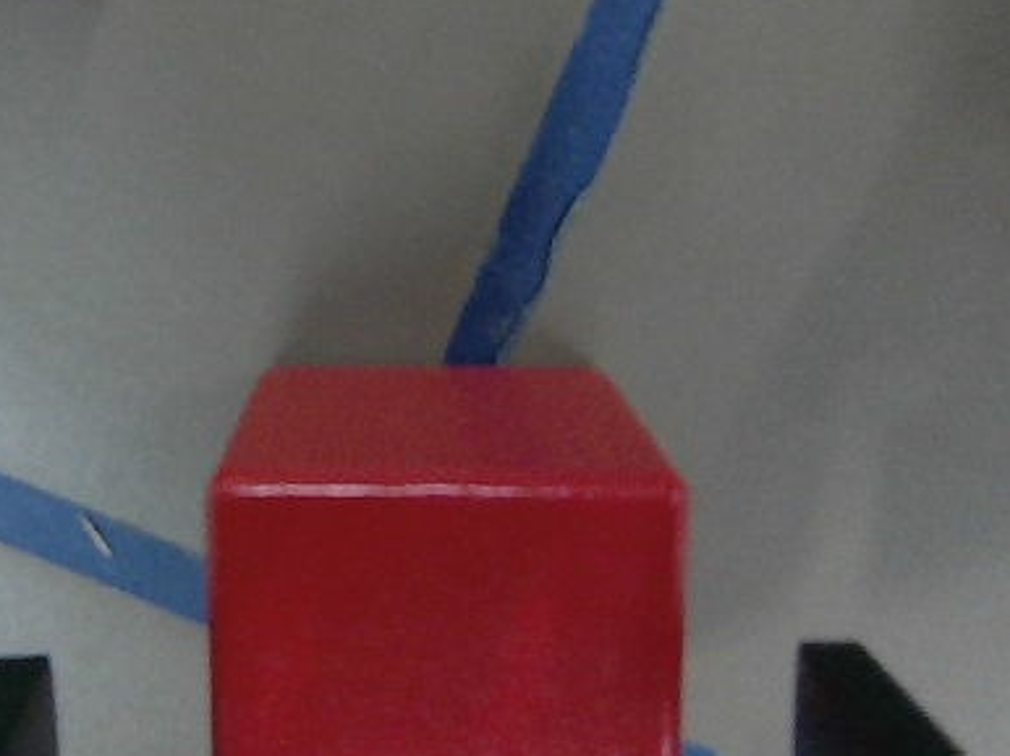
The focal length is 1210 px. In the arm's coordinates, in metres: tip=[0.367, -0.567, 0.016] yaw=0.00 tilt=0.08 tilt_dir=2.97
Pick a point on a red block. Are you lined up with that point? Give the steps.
Red block: at (446, 629)
Spot straight below the gripper: (419, 684)
Offset right in the image ~ 0.003 m
Offset up in the image ~ 0.022 m
Image right, in the arm's axes = (cos(yaw), sin(yaw)) = (cos(0.00), sin(0.00)) = (1.000, 0.000)
Image up, in the arm's axes = (-sin(yaw), cos(yaw)) = (0.000, 1.000)
Move = offset right * image right + offset up * image up = 0.003 * (1.000, 0.000) + 0.022 * (0.000, 1.000) = (0.003, 0.022) m
Goal = tip + move = (0.367, -0.567) + (0.003, 0.022) = (0.370, -0.545) m
Length of the move = sqrt(0.003**2 + 0.022**2) = 0.022 m
Lined up (within 0.02 m)? 0.022 >= 0.02, so no
